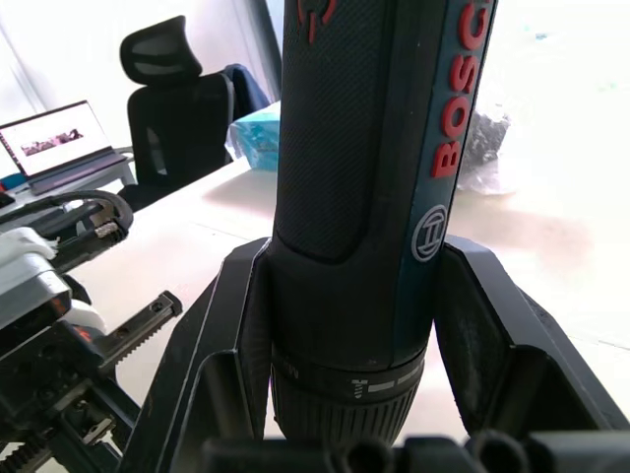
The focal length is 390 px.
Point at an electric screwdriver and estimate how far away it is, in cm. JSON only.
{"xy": [381, 74], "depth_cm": 5.8}
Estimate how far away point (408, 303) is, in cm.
7.4
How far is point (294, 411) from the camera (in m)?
0.089
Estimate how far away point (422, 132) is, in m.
0.060
